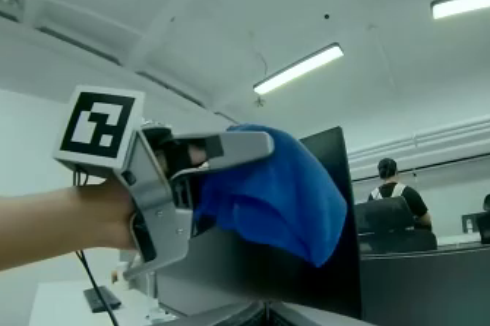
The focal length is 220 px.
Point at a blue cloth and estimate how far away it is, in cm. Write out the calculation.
Position in the image: (284, 202)
Endpoints: (258, 242), (297, 141)
Size in the image = sqrt((297 - 258)**2 + (242 - 141)**2) = 108 px
Physical size ~ 11.3 cm
Depth = focal length * physical size / size in the image = 220 * 11.3 / 108 = 23.0 cm
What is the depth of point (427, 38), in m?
2.205
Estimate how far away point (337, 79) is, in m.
3.177
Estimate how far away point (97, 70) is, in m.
2.175
